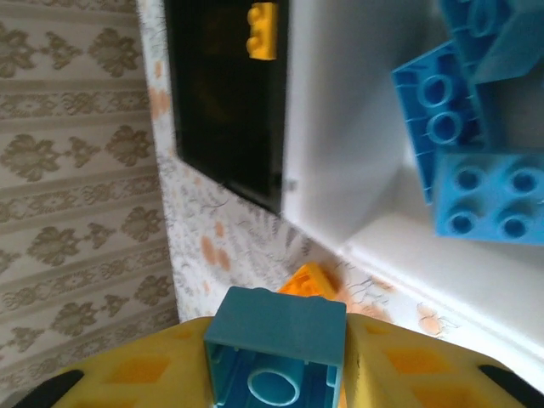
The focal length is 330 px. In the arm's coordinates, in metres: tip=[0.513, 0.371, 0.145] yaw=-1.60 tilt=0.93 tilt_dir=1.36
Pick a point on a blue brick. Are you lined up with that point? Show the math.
Blue brick: pixel (276, 339)
Spot straight below the gripper: (278, 330)
Gap right in the picture ≈ 0.011 m
Gap up in the picture ≈ 0.008 m (as if seen from straight overhead; perspective puts the point's pixel below the landing spot)
Picture right, in the arm's axes = (cos(yaw), sin(yaw)) = (cos(-1.60), sin(-1.60)) = (-0.029, -1.000)
Picture up, in the arm's axes = (-sin(yaw), cos(yaw)) = (1.000, -0.029)
Move = gap right × picture right + gap up × picture up = 0.011 × (-0.029, -1.000) + 0.008 × (1.000, -0.029) = (0.008, -0.011) m
Goal = tip + move = (0.513, 0.371) + (0.008, -0.011) = (0.521, 0.360) m
Length of the move = √(0.008² + (-0.011)²) = 0.014 m
Lined up (within 0.02 m)? 0.014 < 0.02, so yes
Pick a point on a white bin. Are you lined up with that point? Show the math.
White bin: pixel (340, 127)
Spot straight below the gripper: (278, 330)
Gap right in the picture ≈ -0.035 m (as if seen from straight overhead; perspective puts the point's pixel right of the landing spot)
Gap up in the picture ≈ 0.051 m
Picture right, in the arm's axes = (cos(yaw), sin(yaw)) = (cos(-1.60), sin(-1.60)) = (-0.029, -1.000)
Picture up, in the arm's axes = (-sin(yaw), cos(yaw)) = (1.000, -0.029)
Move = gap right × picture right + gap up × picture up = -0.035 × (-0.029, -1.000) + 0.051 × (1.000, -0.029) = (0.052, 0.034) m
Goal = tip + move = (0.513, 0.371) + (0.052, 0.034) = (0.565, 0.405) m
Length of the move = √(0.052² + 0.034²) = 0.062 m
Lined up (within 0.02 m)? 0.062 ≥ 0.02, so no
